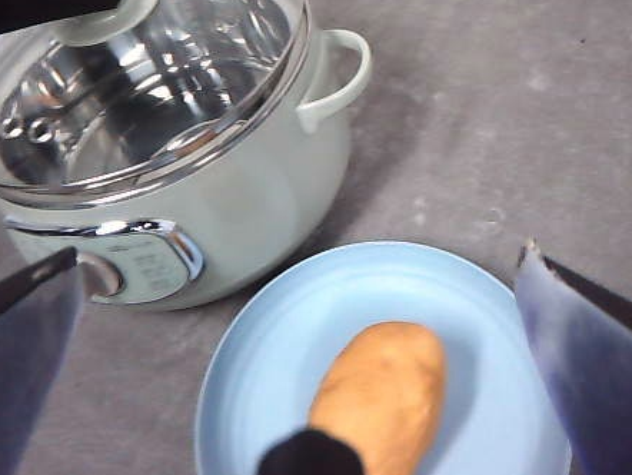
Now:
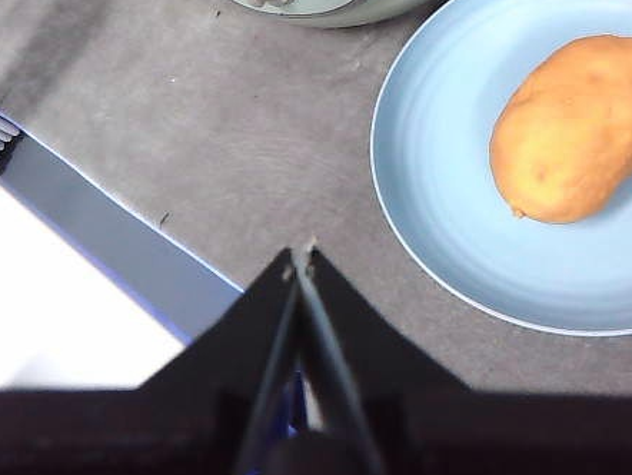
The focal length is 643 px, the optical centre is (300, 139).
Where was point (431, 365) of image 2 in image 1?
on the gripper
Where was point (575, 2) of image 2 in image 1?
[370, 285]
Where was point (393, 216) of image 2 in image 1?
out of view
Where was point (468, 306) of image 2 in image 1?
out of view
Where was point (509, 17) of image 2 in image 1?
[318, 299]
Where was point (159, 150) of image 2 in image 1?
out of view
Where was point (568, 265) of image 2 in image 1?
out of view
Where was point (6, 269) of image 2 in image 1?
out of view
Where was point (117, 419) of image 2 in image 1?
on the gripper
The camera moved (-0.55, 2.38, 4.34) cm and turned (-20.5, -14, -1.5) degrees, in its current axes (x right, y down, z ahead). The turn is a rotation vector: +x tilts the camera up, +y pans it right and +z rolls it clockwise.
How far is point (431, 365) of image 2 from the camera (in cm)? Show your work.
In image 1: it moves with the camera, so can't triangulate
Depth by eye ~ 8.6 cm
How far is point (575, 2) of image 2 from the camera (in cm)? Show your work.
In image 1: (370, 285)
Lens distortion: small
Corrected for the turn = (370, 285) rotated by (20.5, 14, 1.5) degrees = (535, 57)
Disparity in y = 57 - 2 = 55 px
Pixels from centre = 57 - 139 = -82 px
Depth = (focal length * move down - pixels from centre * move ahead) / disparity = (643 * 2.38 - (-82) * 4.34) / 55 = (1530.34 - (-355.88)) / 55 = 1886.22 / 55 = 34.3 cm
